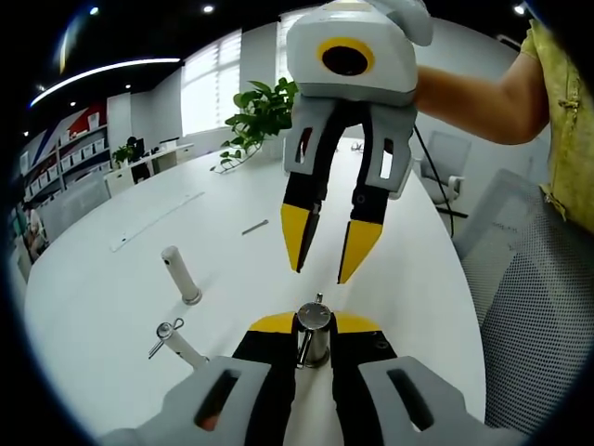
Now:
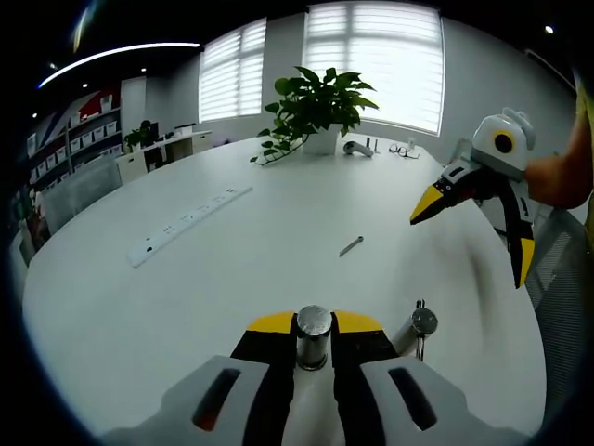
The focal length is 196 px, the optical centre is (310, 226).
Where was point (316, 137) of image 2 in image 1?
[270, 143]
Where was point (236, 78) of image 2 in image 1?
[215, 90]
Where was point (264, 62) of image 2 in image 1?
[240, 73]
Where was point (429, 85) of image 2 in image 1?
hidden
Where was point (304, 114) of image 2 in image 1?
[257, 124]
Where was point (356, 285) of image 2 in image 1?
[246, 252]
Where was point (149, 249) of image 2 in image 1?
[124, 239]
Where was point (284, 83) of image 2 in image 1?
[240, 97]
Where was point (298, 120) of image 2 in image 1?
[252, 129]
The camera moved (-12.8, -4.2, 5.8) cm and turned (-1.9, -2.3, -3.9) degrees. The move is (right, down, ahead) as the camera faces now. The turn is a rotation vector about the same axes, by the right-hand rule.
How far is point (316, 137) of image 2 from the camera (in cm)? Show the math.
Same point in image 1: (270, 143)
Lens distortion: too large to triangulate
Estimated depth ≈ 66.3 cm
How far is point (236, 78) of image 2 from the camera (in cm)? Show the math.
Same point in image 1: (215, 90)
Lens distortion: too large to triangulate
Estimated depth ≈ 234.6 cm
